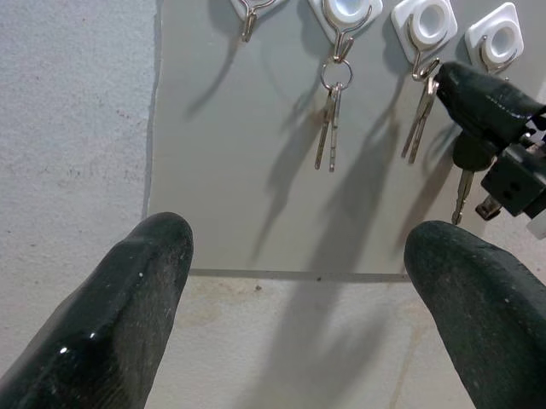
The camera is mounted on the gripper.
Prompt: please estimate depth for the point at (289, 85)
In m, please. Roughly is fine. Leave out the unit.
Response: 0.23

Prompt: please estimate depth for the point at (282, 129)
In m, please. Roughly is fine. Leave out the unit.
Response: 0.24

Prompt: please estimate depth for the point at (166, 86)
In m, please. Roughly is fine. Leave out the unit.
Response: 0.21

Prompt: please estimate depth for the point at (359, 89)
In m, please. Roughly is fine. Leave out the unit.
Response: 0.24

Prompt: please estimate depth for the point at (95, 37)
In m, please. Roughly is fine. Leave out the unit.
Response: 0.20

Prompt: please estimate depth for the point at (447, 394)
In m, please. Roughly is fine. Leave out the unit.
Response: 0.39

